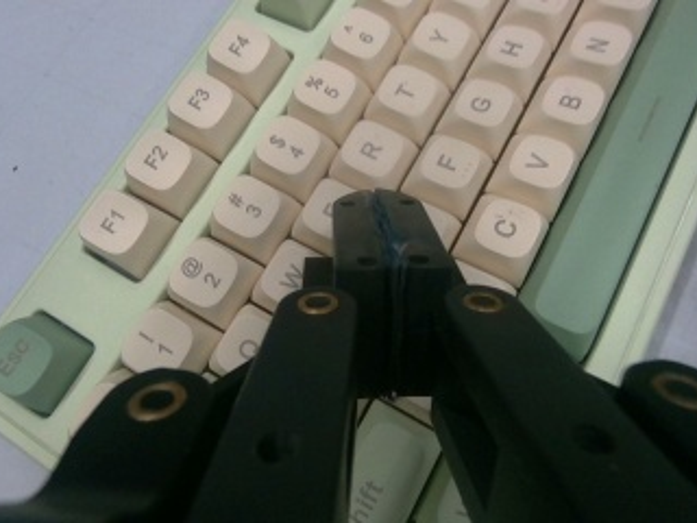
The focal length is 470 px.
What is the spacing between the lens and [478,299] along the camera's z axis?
0.260 ft

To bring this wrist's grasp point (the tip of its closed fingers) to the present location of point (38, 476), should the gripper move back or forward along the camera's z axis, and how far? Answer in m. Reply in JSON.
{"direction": "forward", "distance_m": 0.028}

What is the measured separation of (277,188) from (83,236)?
0.05 m

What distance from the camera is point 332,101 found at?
12.1cm

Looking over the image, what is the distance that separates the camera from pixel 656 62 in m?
0.12

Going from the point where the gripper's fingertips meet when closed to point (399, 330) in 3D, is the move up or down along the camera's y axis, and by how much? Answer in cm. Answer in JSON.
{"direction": "down", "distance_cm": 1.7}

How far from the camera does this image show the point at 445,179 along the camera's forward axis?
11.3cm

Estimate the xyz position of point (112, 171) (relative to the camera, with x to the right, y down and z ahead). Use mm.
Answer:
(-64, -24, 127)

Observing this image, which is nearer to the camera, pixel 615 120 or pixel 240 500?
pixel 240 500

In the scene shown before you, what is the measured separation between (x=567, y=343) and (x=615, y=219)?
1.22 inches

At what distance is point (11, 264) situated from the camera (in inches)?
6.35

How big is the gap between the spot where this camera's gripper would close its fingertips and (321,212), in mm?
15

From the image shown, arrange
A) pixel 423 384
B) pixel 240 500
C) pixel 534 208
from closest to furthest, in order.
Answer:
pixel 240 500 < pixel 423 384 < pixel 534 208

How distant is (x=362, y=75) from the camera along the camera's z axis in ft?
0.41

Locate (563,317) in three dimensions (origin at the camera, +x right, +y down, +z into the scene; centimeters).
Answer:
(4.6, 1.2, 10.1)

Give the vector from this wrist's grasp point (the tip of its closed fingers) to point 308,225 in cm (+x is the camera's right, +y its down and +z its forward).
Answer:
(-1.4, -0.4, 0.5)

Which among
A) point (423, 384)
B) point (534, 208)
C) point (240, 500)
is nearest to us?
point (240, 500)

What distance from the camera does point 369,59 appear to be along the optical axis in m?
0.12

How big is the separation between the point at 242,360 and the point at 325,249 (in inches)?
1.26

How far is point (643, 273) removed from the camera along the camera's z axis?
10.8 cm

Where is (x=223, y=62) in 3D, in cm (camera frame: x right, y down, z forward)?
(-3.3, -5.3, 12.5)

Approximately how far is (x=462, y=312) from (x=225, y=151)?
0.267 feet

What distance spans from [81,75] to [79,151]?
0.116ft

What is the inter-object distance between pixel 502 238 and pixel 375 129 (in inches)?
1.63

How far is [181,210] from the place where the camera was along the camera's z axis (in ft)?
0.40

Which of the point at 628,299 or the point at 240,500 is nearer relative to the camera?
the point at 240,500

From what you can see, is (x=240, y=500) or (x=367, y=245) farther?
(x=367, y=245)
